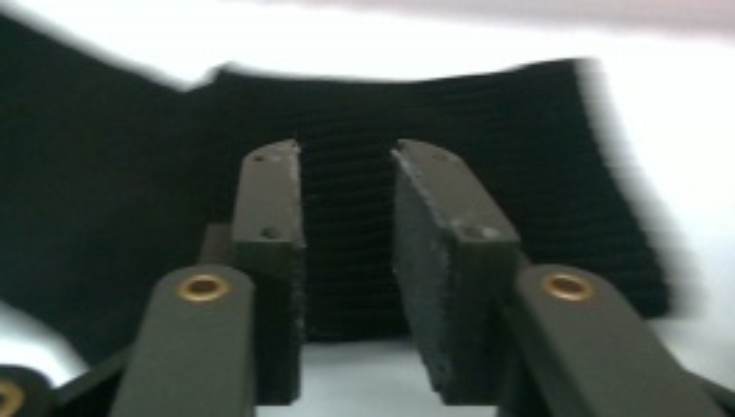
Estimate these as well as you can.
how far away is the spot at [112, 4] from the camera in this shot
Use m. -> 0.196
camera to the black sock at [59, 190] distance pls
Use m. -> 0.139
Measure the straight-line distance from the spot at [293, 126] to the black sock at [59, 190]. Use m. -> 0.059
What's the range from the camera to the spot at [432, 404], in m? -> 0.121
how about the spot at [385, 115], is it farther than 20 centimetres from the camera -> Nope
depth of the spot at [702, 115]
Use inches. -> 6.2
